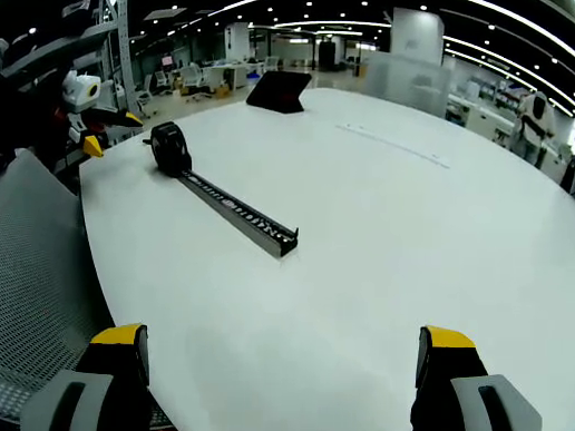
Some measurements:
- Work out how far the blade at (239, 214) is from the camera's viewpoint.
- It's roughly 26.9 cm from the lens.
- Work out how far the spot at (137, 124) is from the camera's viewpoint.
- It's roughly 37.9 cm from the lens.
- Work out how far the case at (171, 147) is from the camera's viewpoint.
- It's roughly 34.7 cm from the lens.
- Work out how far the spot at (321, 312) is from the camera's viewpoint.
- It's roughly 18.1 cm from the lens.
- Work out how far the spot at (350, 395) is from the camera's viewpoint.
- It's roughly 12.6 cm from the lens.
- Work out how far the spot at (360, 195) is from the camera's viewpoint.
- It's roughly 30.6 cm from the lens.
